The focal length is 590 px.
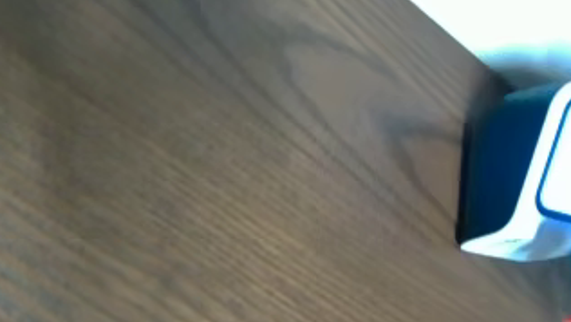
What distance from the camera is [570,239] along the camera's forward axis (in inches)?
17.51

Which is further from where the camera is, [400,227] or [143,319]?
[400,227]

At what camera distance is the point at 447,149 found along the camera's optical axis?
0.478 m

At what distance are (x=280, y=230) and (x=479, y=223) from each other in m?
0.156

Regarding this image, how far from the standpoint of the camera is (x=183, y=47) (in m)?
0.372

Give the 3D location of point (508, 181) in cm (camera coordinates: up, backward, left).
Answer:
(-1.6, -43.2, -15.3)

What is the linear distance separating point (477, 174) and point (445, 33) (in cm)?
11.8

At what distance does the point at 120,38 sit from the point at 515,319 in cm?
37.3

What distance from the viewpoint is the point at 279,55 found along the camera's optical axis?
1.346 ft

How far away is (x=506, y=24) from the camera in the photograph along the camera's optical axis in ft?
1.563

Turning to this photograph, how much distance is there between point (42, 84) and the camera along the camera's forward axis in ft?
1.054

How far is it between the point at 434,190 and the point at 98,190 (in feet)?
0.846

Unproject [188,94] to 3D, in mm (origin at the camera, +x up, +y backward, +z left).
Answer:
(41, -369, 62)

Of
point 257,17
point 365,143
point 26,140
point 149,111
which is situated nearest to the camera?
point 26,140

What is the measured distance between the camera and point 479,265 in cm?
47.7

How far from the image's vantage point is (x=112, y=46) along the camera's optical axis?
347 millimetres

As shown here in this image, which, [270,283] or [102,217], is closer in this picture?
[102,217]

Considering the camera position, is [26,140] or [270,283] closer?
[26,140]

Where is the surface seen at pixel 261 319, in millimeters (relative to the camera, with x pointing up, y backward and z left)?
(-101, -368, 16)

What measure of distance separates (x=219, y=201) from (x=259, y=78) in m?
0.089

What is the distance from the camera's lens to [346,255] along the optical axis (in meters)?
0.411

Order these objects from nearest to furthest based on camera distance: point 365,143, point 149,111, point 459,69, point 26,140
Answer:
point 26,140 < point 149,111 < point 365,143 < point 459,69
